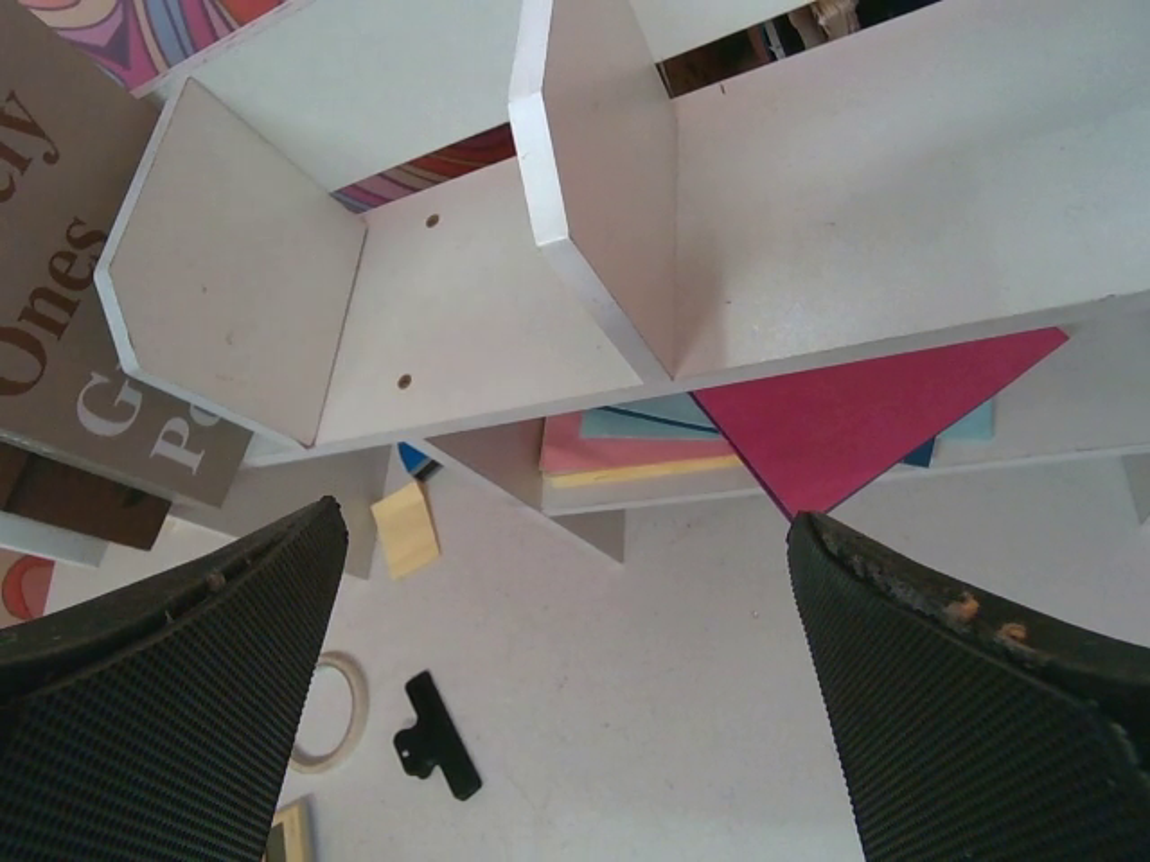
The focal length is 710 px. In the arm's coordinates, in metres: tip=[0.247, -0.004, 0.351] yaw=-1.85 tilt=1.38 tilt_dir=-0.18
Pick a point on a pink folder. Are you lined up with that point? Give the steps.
Pink folder: at (820, 431)
Spot straight below the gripper: (834, 708)
Gap right in the picture ≈ 0.032 m
Gap up in the picture ≈ 0.113 m
Picture right, in the arm's axes = (cos(yaw), sin(yaw)) = (cos(-1.85), sin(-1.85)) = (-0.276, -0.961)
Picture up, in the arm's axes = (-sin(yaw), cos(yaw)) = (0.961, -0.276)
Move = gap right × picture right + gap up × picture up = 0.032 × (-0.276, -0.961) + 0.113 × (0.961, -0.276) = (0.100, -0.062) m
New position = tip + move = (0.247, -0.004) + (0.100, -0.062) = (0.347, -0.066) m
Length of the move = √(0.100² + (-0.062)²) = 0.118 m
Lined up (within 0.02 m)? 0.118 ≥ 0.02, so no
